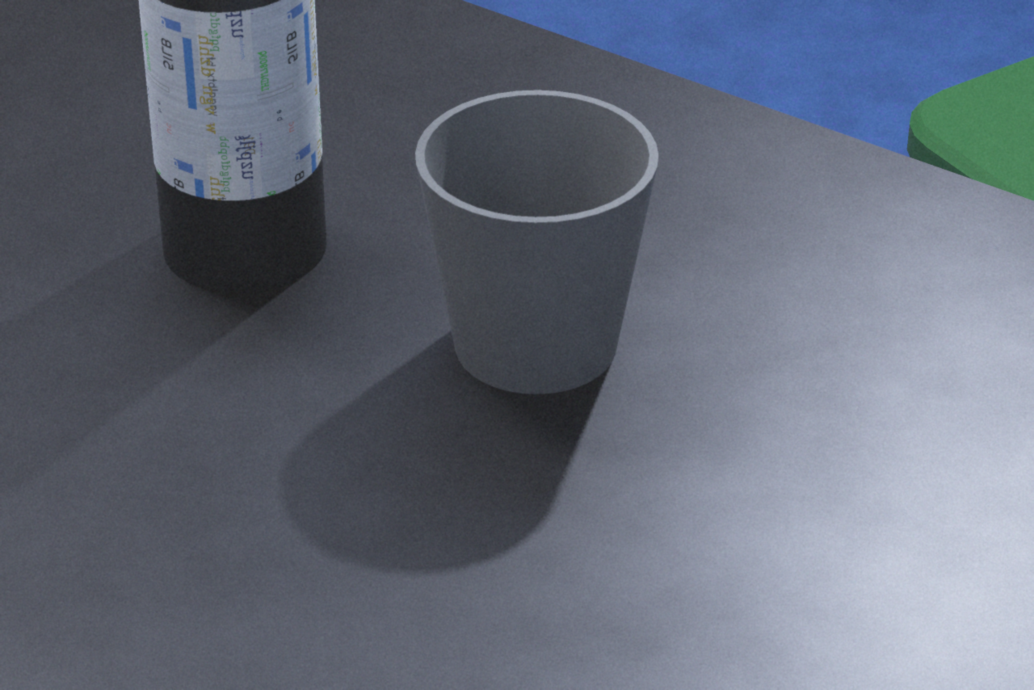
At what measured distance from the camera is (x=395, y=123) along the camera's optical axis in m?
1.060

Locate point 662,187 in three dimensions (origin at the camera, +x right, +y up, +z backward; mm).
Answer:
(55, 60, -1024)

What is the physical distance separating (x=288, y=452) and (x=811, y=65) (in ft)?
5.525

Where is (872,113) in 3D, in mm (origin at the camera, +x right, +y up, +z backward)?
(322, 210, -2450)

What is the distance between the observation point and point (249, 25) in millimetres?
904

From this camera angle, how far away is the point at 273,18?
90.8 centimetres

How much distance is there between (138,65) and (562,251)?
0.947ft

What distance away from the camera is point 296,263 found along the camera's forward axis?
971 millimetres

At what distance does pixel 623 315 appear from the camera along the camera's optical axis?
926mm

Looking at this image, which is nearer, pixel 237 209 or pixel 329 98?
pixel 237 209

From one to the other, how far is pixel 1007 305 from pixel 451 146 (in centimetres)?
20.9

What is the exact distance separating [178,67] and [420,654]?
0.751 ft

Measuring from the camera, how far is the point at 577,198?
941 mm

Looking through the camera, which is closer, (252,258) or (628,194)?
(628,194)

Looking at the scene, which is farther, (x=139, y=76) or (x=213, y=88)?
(x=139, y=76)

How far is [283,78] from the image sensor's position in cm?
92.4

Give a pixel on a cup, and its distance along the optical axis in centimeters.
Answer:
(530, 270), 88.0 centimeters

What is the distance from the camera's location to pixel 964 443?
2.954 ft
